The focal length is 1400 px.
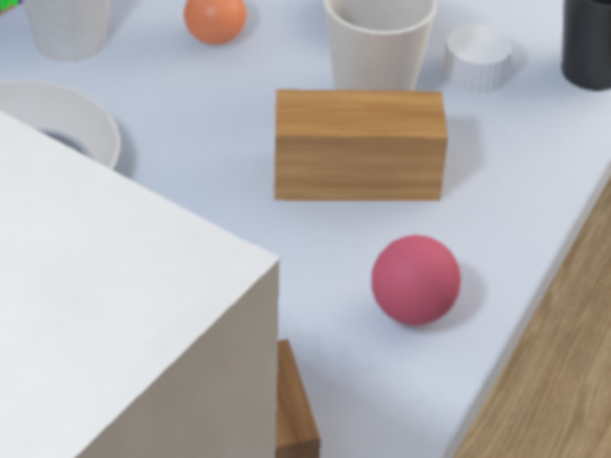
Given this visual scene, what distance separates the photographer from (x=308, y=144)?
3.070 ft

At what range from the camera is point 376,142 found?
36.83 inches

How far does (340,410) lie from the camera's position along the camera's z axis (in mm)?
845

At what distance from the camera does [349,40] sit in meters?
0.975

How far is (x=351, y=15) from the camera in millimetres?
1033

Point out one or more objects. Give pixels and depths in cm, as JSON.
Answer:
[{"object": "block", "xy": [360, 146], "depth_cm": 93.8}]

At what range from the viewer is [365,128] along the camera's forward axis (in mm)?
937

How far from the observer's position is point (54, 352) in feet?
1.954

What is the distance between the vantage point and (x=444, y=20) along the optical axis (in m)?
1.127
